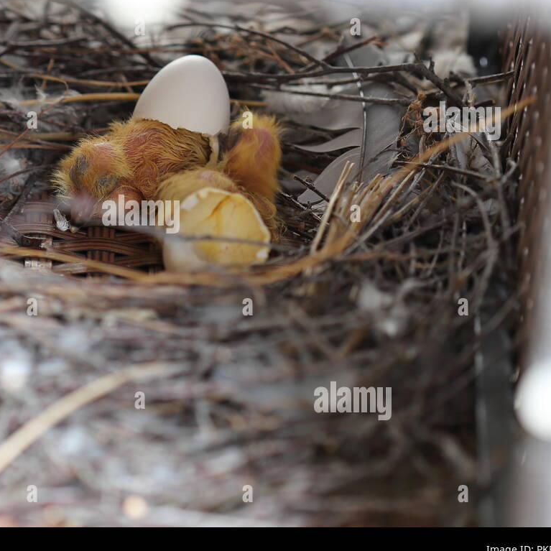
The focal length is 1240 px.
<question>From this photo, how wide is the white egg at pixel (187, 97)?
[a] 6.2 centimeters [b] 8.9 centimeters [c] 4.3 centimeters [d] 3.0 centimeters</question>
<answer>[d] 3.0 centimeters</answer>
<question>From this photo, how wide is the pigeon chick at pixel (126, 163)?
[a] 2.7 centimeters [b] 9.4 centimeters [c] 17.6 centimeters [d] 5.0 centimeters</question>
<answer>[a] 2.7 centimeters</answer>
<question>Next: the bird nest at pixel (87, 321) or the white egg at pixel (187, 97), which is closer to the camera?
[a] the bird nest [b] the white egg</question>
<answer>[a] the bird nest</answer>
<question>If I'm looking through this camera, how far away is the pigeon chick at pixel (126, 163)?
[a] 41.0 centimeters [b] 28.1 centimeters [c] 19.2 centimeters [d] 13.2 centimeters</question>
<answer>[a] 41.0 centimeters</answer>
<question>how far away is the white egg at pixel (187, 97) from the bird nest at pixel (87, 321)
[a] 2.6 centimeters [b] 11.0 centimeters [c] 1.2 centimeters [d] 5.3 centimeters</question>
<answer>[b] 11.0 centimeters</answer>
